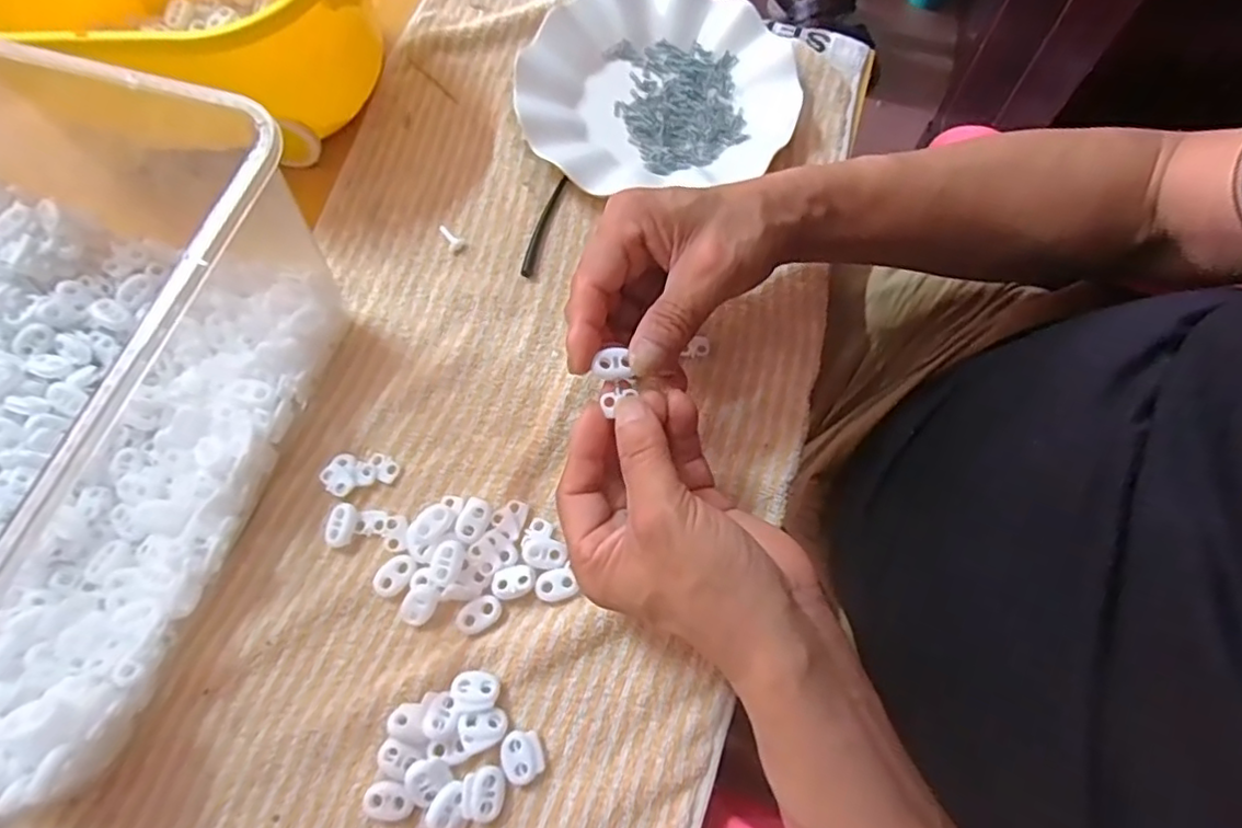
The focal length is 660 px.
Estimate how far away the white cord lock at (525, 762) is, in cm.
30.4
